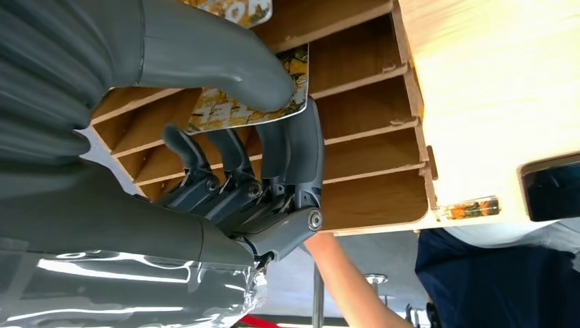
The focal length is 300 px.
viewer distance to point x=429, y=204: 14.4 cm
